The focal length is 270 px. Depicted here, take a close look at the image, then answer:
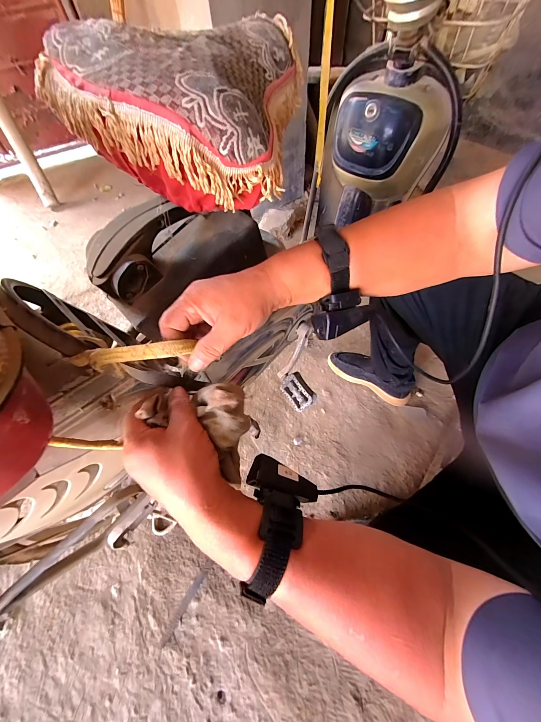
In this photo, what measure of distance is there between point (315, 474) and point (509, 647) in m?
0.614

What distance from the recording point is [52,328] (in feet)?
0.892

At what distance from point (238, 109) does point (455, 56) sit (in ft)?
2.224

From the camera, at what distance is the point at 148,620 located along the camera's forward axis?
0.606 m

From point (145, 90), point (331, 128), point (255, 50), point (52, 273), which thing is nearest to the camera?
point (145, 90)

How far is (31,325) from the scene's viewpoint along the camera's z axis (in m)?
0.266

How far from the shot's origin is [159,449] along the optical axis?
0.239 meters

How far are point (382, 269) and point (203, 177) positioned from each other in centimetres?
19.1

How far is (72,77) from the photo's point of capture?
0.721 feet

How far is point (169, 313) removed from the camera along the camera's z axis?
0.268 metres

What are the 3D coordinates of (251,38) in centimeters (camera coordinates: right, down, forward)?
(-1.9, -33.4, 28.2)

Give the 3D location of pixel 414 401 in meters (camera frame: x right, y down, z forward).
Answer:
(0.443, 0.124, 0.839)

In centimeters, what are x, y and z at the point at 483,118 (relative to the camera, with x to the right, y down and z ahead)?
(80.2, -91.0, 102.5)

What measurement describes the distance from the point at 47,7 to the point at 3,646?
2985mm

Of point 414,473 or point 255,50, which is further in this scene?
point 414,473

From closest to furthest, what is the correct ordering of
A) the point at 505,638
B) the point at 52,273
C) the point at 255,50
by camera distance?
the point at 505,638, the point at 255,50, the point at 52,273

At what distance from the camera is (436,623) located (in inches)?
7.30

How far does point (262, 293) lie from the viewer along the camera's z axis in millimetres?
266

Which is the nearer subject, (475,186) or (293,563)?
(293,563)

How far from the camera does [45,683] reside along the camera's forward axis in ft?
1.832

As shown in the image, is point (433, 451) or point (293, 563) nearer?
point (293, 563)

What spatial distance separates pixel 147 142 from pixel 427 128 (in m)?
0.604

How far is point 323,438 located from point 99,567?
2.123ft
